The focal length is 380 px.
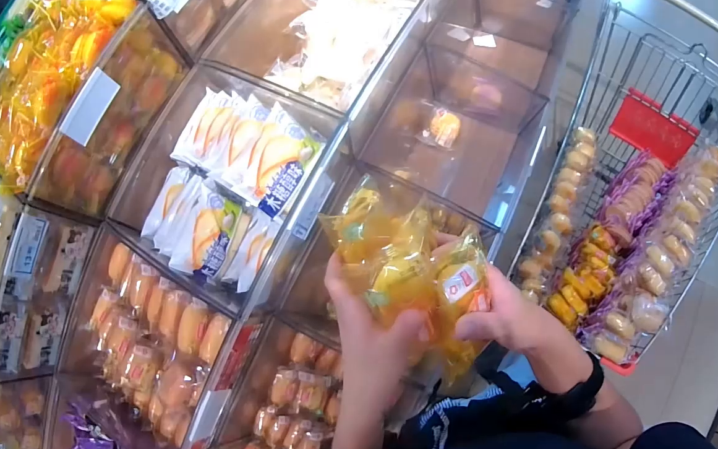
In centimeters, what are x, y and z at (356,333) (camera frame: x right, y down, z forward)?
(-0.3, 8.6, 29.2)

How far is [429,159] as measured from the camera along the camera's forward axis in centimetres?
89.3

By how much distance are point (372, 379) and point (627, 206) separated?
2.618ft

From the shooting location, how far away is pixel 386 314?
283 millimetres

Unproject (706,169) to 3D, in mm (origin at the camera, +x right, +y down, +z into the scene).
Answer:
(810, -130, 607)

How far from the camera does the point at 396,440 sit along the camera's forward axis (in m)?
0.34

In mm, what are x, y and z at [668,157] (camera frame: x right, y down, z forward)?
(798, -175, 737)

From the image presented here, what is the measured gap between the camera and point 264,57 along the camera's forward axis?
28.12 inches

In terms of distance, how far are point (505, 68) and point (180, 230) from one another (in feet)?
2.82

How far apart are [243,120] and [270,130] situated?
50 millimetres

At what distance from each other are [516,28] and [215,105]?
86.9 centimetres

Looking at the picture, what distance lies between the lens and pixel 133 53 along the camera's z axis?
465mm

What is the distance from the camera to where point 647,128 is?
74.2 centimetres

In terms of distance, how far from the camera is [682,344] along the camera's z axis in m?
1.06

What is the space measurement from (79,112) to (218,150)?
0.766 ft

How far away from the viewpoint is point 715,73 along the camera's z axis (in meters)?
0.51

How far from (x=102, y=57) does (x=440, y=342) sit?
52.3cm

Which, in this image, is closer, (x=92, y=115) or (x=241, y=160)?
(x=92, y=115)

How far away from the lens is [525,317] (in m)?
0.27
